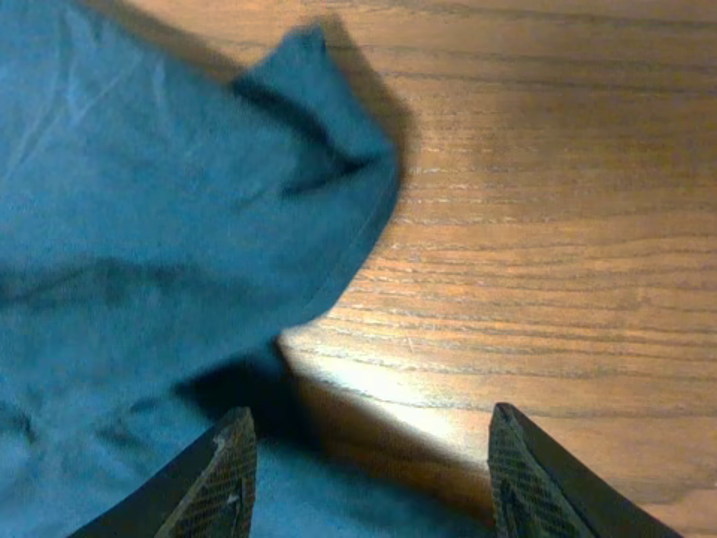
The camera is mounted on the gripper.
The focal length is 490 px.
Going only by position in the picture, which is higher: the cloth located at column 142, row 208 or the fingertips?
The cloth located at column 142, row 208 is higher in the picture.
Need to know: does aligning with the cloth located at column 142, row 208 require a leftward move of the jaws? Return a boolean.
True
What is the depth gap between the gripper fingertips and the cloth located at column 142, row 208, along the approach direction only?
The cloth located at column 142, row 208 is 161mm ahead.
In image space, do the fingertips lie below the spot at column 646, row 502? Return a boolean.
False.
